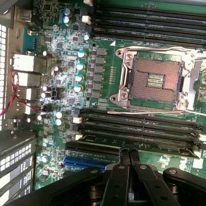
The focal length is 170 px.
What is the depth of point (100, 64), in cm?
20.5
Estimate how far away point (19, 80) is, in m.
0.190
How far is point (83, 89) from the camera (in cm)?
21.3
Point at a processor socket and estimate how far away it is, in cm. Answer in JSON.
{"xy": [156, 80], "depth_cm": 20.3}
